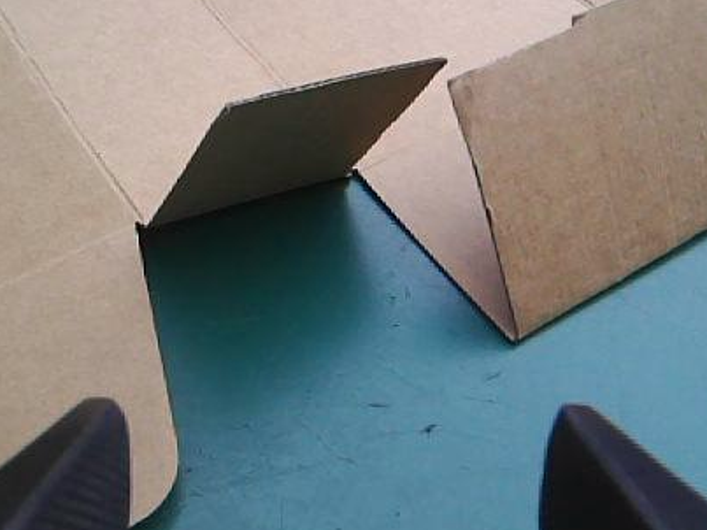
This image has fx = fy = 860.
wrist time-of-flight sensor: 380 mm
(1) Seen from the camera, which is farther off, the surface at [288, 200] or the surface at [174, 374]?
Solution: surface at [288, 200]
(2) What's the distance to the spot at [644, 136] from the camera position? Give it in m.
Solution: 0.333
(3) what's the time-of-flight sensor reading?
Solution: 380 mm
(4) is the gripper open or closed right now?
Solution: the gripper is open.
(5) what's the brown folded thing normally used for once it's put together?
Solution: packing and storing things
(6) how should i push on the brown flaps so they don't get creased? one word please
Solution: gently
(7) Quick one: depth of the surface at [342, 523]? Give it in m.
Solution: 0.271
